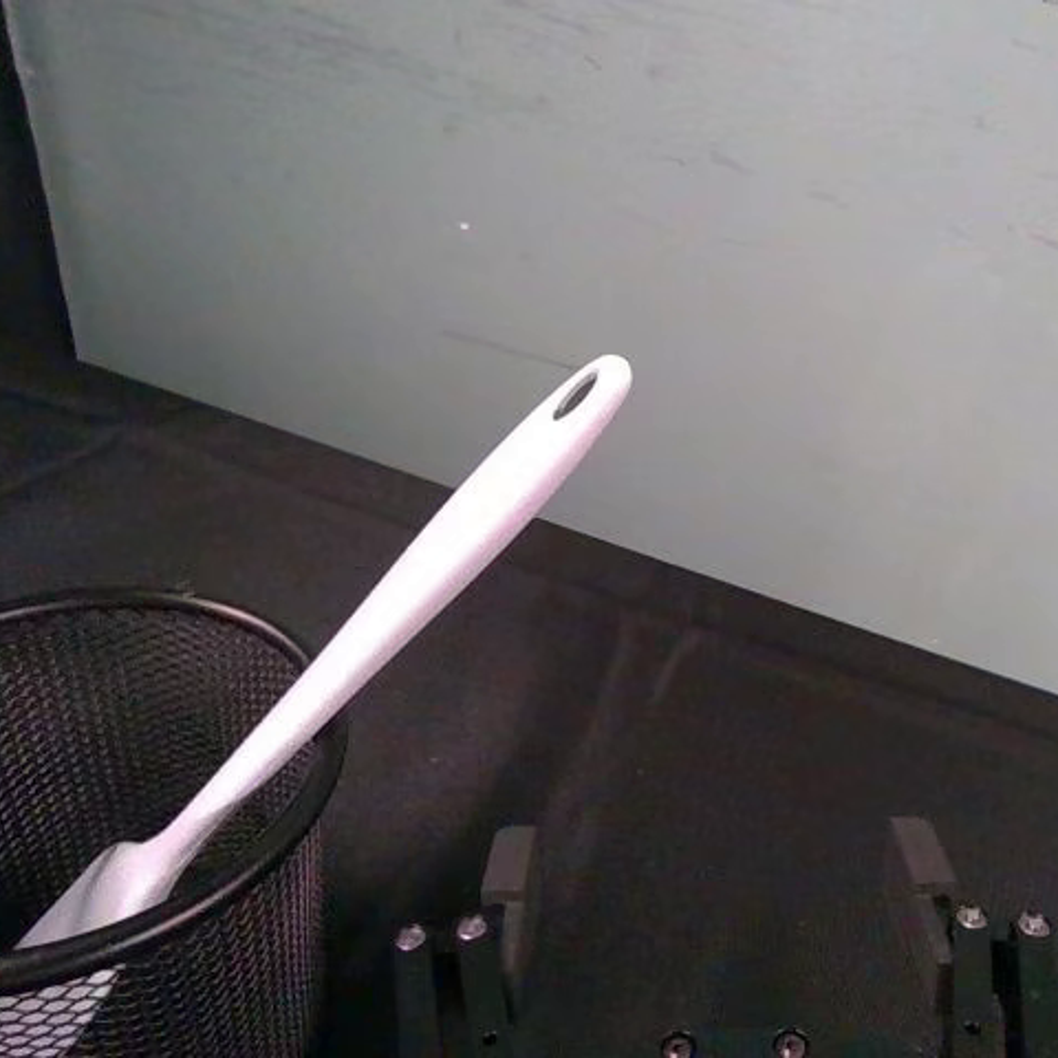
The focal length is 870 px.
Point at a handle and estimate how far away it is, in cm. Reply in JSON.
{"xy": [519, 474], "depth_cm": 13.6}
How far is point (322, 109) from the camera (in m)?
0.665
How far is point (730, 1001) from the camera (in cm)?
24.8
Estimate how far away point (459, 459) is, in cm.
78.7
